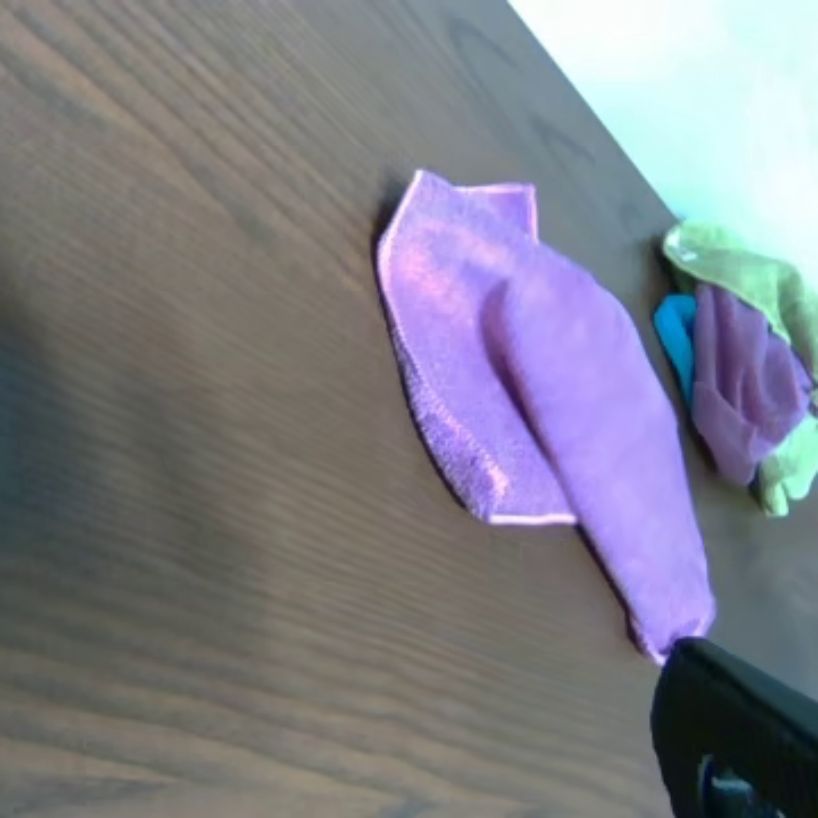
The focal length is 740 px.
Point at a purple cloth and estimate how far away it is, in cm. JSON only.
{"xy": [750, 378], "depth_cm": 60.8}
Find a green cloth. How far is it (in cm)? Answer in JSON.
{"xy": [705, 251], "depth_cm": 66.9}
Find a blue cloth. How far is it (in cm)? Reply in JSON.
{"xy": [675, 314], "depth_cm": 61.3}
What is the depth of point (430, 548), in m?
0.300
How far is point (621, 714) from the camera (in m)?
0.382
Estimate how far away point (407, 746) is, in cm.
26.1
